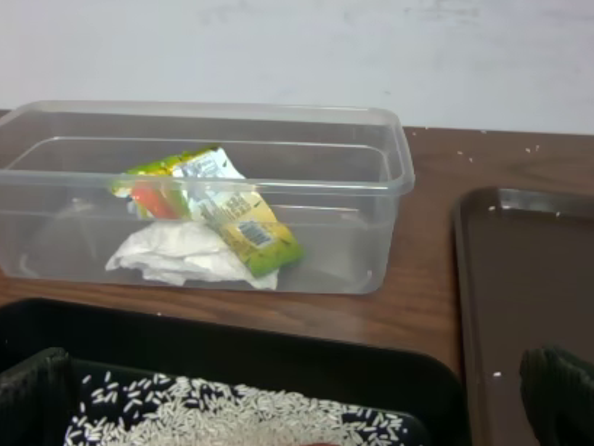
(1) What advance is still needed to bring the fingertips level with the black tray near (134, 343)?
A: 14.5 centimeters B: 7.1 centimeters C: 29.7 centimeters D: 60.8 centimeters
Solution: A
(2) How far should the end effector advance along its axis to be level with the white tissue?
A: 21.4 centimeters B: 33.1 centimeters
Solution: A
(3) left/right distance from the fingertips to the white tissue
A: 8.6 centimeters right B: 8.6 centimeters left
Solution: B
